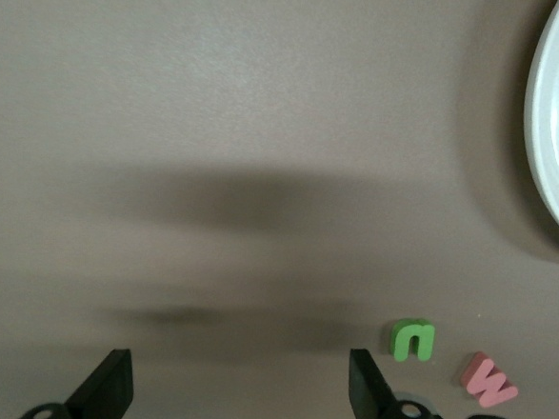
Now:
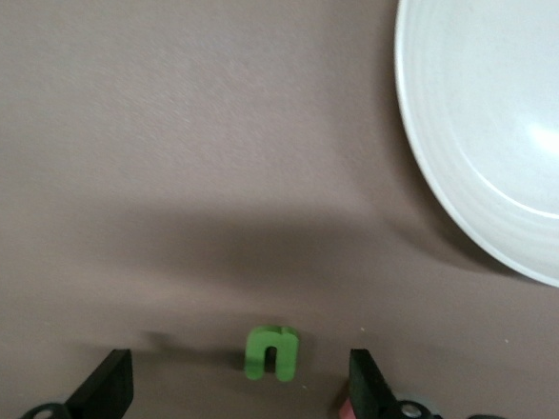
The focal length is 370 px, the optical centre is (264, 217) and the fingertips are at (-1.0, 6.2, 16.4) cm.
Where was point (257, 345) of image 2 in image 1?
[405, 335]
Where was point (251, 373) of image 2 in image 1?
[398, 356]
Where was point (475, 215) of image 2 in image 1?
out of view
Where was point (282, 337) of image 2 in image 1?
[423, 328]
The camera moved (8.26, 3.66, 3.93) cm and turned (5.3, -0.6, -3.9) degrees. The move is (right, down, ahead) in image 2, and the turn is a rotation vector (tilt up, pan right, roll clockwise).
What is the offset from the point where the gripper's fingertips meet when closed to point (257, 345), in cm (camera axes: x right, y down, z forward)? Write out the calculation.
Match in image 1: (405, 335)
Lens distortion: small
Corrected for the turn = (405, 335) rotated by (-5.3, 0.6, 3.9) degrees = (405, 385)
Shift in x = 405 - 257 = 148 px
Pixels from centre = 405 - 264 = 141 px
Depth = (focal length * move right - pixels from centre * move ahead) / shift = (370 * 8.26 - 141 * 3.93) / 148 = (3056.2 - 554.13) / 148 = 2502.07 / 148 = 16.9 cm
Right of the camera = (x - centre x) * depth / focal length = (257 - 264) * 16.9 / 370 = -0.3 cm
Down from the camera = (y - centre y) * depth / focal length = (345 - 217) * 16.9 / 370 = 5.8 cm
Offset = (right, down, depth) - fingertips = (-0.3, 5.8, 16.9) - (-1.0, 6.2, 16.4) = (0.7, -0.4, 0.5) cm
Between the fingers? maybe
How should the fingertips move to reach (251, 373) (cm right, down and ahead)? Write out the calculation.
Match in image 1: (398, 356)
Lens distortion: small
Corrected for the turn = (398, 356) rotated by (-5.3, 0.6, 3.9) degrees = (397, 407)
Shift in x = 397 - 251 = 146 px
Pixels from centre = 397 - 264 = 133 px
Depth = (focal length * move right - pixels from centre * move ahead) / shift = (370 * 8.26 - 133 * 3.93) / 146 = (3056.2 - 522.69) / 146 = 2533.51 / 146 = 17.4 cm
Right of the camera = (x - centre x) * depth / focal length = (251 - 264) * 17.4 / 370 = -0.6 cm
Down from the camera = (y - centre y) * depth / focal length = (373 - 217) * 17.4 / 370 = 7.3 cm
Offset = (right, down, depth) - fingertips = (-0.6, 7.3, 17.4) - (-1.0, 6.2, 16.4) = (0.4, 1.1, 1.0) cm
Between the fingers? maybe
